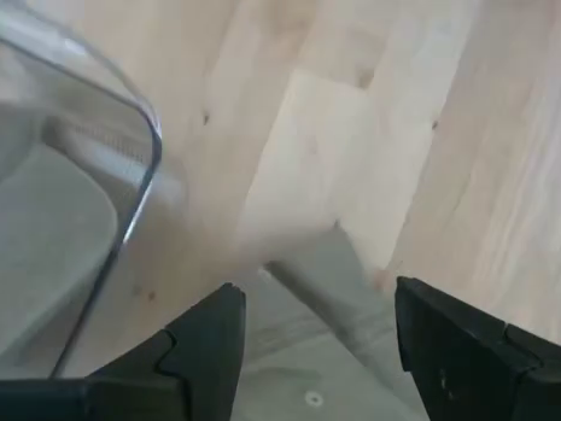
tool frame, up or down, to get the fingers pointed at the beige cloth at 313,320 Down.
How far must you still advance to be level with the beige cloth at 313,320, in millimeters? Around 64 mm.
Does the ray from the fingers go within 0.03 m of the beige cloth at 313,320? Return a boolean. False
